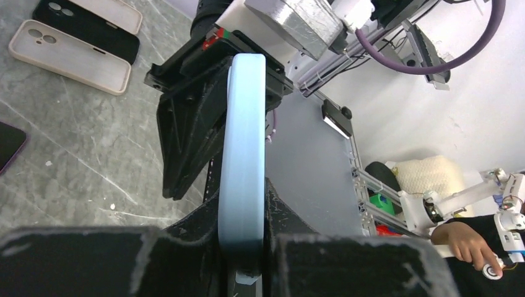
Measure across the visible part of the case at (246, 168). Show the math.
Physical size ≈ 1.2 cm
Opposite edges: (221, 168), (264, 169)
Size in pixels = sqrt((264 - 221)^2 + (169 - 168)^2) = 43 px
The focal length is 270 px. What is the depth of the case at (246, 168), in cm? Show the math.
Distance = focal length * physical size / size in pixels = 270 * 1.2 / 43 = 7.5 cm
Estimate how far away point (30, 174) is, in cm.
32.2
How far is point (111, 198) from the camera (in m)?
0.37
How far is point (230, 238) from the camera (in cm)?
6.9
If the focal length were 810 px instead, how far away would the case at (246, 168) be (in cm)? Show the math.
Distance = focal length * physical size / size in pixels = 810 * 1.2 / 43 = 22.6 cm
